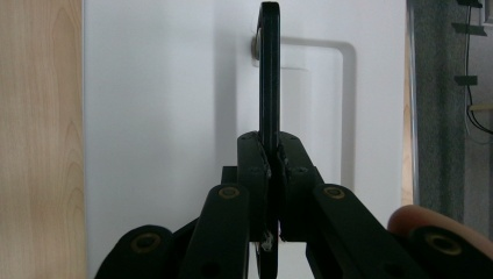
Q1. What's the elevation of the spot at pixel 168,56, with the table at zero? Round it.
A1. 15 centimeters

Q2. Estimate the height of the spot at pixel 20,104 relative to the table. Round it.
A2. 0 centimeters

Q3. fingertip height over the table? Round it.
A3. 22 centimeters

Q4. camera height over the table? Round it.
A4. 32 centimeters

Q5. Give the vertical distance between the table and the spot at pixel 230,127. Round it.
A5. 15 centimeters

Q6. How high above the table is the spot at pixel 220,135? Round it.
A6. 15 centimeters

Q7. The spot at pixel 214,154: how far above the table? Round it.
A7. 15 centimeters

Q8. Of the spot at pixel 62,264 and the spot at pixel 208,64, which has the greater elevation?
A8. the spot at pixel 208,64

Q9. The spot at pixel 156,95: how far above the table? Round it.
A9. 15 centimeters

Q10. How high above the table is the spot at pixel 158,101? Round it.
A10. 15 centimeters

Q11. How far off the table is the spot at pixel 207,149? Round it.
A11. 15 centimeters

